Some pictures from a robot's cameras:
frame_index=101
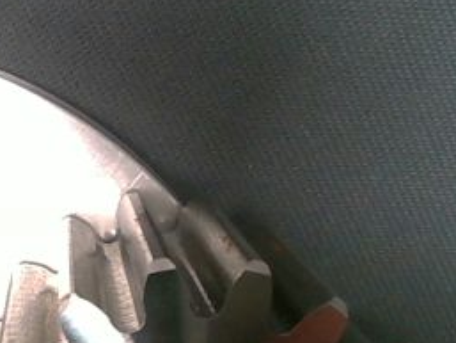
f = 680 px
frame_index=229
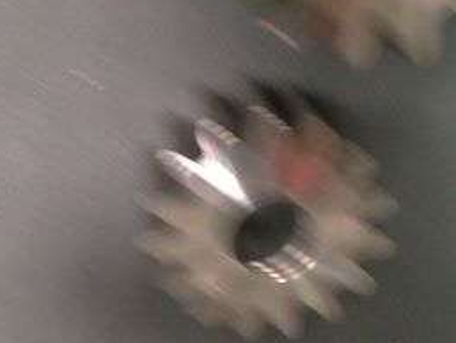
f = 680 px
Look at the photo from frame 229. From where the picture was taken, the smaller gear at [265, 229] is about 12.2 centimeters away.
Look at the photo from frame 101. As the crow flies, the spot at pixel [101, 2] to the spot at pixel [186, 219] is 3.4 centimeters.
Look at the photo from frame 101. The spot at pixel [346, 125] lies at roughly 11.2 centimeters from the camera.
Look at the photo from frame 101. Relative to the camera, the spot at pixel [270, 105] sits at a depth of 10.8 centimeters.
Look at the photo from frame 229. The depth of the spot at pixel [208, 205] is 11.2 centimeters.
